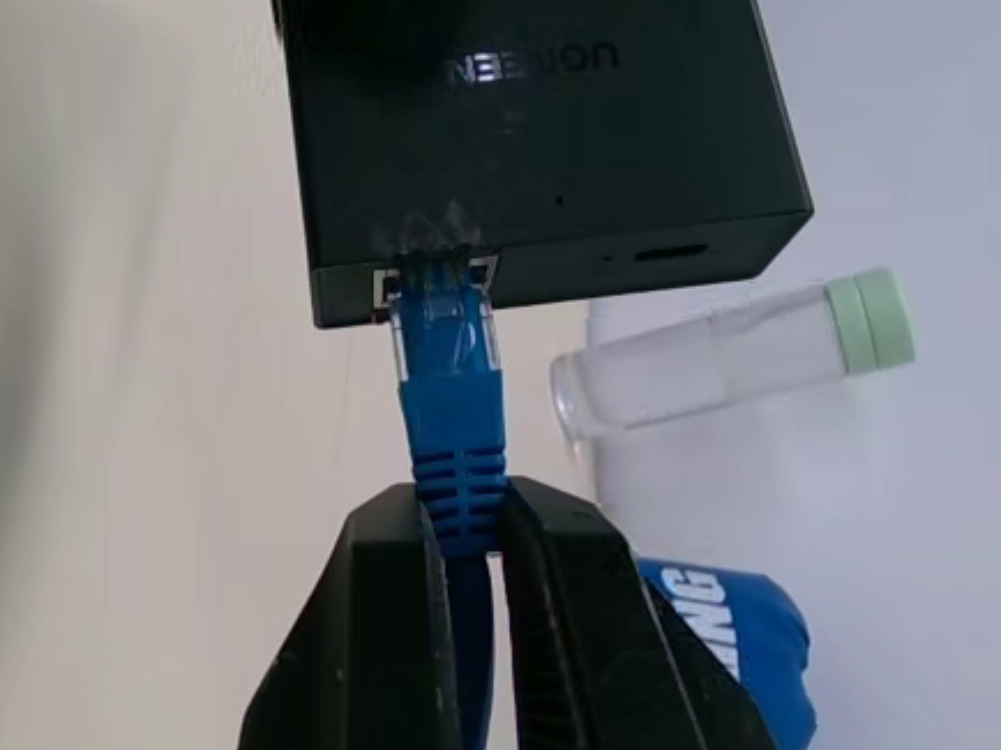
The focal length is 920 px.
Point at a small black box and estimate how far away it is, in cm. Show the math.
Position in the image: (568, 118)
Edges: (296, 130), (772, 77)
Apparent size = √((772 - 296)² + (130 - 77)²) = 479 px
Real size ≈ 5.8 cm
Depth = focal length × real size / apparent size = 920 × 5.8 / 479 = 11.1 cm
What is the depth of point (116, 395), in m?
0.248
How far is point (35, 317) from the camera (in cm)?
22.7
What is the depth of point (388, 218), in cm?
10.4
